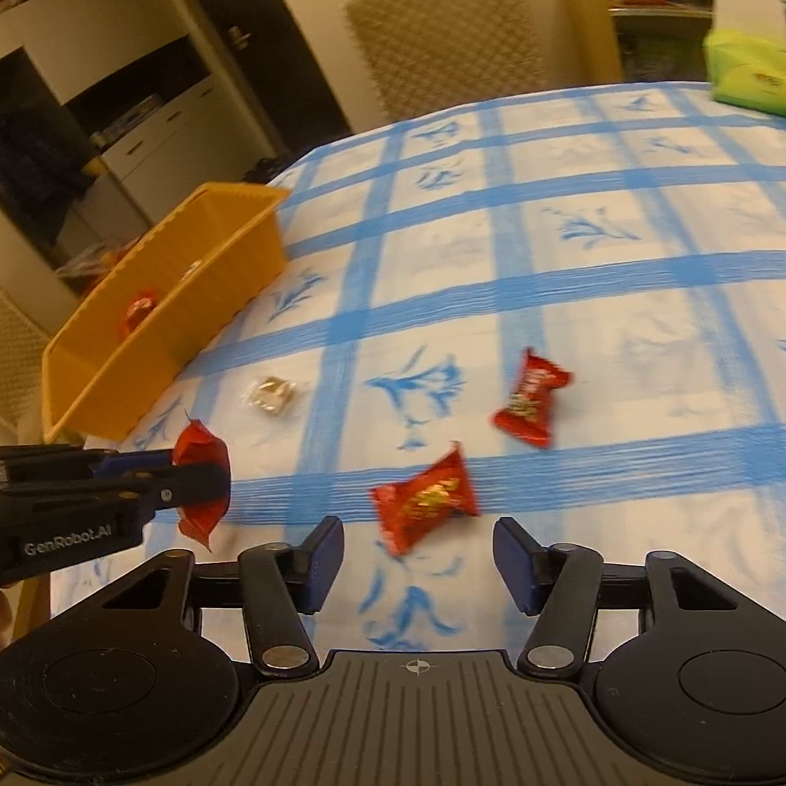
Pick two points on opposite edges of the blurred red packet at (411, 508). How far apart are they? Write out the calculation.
Actual span ≈ 4.6 cm
Endpoints: (380, 526), (469, 477)
Span in the image = sqrt((469 - 380)^2 + (526 - 477)^2) = 102 px
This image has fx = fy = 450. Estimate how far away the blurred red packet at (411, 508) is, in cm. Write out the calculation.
Depth = focal length * actual span / span in the image = 450 * 4.6 / 102 = 20.3 cm
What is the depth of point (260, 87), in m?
2.347
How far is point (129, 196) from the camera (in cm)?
166.5
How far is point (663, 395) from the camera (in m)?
0.192
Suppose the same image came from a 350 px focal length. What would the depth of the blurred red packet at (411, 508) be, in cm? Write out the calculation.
Depth = focal length * actual span / span in the image = 350 * 4.6 / 102 = 15.8 cm
